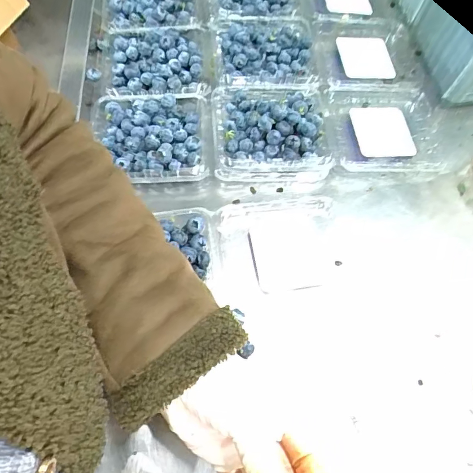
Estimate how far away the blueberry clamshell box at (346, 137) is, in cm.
45.1
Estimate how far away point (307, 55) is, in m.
0.487
